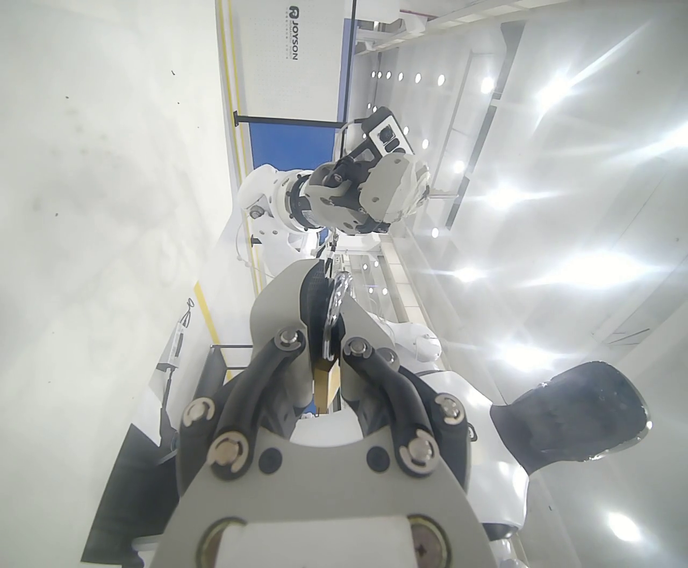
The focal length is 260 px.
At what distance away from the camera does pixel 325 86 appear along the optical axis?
2.464 meters

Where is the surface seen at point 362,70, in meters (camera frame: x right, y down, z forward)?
(0.785, -5.875, 6.830)

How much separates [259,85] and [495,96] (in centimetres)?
405.9

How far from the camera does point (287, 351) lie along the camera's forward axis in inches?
3.50

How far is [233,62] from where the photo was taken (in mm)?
2323

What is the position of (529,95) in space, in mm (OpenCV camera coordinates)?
(2887, -2782, 3527)

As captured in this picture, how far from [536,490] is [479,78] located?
671.6 centimetres

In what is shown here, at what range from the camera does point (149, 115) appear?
0.286m

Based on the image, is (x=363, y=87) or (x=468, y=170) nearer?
(x=468, y=170)

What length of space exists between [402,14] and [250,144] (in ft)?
17.377

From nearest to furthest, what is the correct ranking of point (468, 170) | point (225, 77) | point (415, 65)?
point (225, 77)
point (468, 170)
point (415, 65)

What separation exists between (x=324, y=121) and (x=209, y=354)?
2.582m

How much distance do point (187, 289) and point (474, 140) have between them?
572.8 centimetres

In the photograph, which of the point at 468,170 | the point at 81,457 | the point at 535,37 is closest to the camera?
the point at 81,457

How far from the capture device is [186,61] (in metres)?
0.363

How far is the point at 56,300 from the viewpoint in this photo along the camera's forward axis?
18.6cm

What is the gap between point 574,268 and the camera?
119.23 inches

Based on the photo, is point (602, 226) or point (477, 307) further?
point (477, 307)

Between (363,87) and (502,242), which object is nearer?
(502,242)

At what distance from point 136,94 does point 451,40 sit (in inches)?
292.40

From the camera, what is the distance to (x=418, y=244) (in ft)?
21.047

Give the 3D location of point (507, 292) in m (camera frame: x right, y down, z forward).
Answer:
(2.728, 0.136, 3.972)

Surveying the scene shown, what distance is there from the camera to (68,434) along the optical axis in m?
0.200
